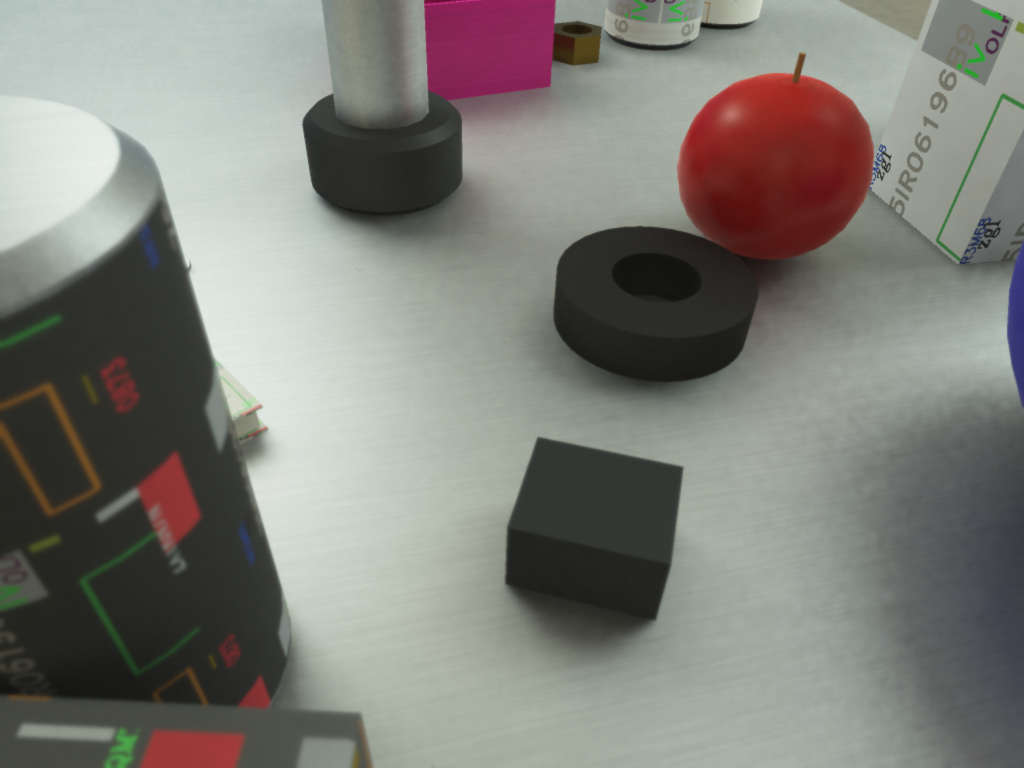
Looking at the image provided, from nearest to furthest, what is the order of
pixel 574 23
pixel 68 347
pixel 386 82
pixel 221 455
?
pixel 68 347
pixel 221 455
pixel 386 82
pixel 574 23

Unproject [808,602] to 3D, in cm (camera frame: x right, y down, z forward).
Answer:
(7.6, 5.6, 19.5)

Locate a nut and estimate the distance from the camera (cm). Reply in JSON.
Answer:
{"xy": [576, 43], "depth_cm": 48.4}

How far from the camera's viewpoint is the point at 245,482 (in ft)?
0.474

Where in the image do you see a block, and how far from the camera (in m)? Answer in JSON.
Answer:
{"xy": [594, 527], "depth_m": 0.182}

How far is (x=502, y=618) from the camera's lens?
189 millimetres

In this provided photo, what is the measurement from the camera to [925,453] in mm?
237

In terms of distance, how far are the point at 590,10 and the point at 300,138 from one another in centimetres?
30.2

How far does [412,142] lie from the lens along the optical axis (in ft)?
1.048

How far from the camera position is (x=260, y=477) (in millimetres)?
222

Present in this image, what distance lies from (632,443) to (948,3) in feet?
0.770

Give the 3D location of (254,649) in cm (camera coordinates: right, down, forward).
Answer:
(-5.2, 5.4, 15.4)

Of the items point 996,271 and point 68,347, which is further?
point 996,271

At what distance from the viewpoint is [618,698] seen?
0.174 metres

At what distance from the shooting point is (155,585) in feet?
0.394

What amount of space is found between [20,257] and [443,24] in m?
0.376

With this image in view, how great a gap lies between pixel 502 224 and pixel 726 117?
103mm

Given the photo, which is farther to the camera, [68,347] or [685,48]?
[685,48]

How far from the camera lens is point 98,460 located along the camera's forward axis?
10.2cm
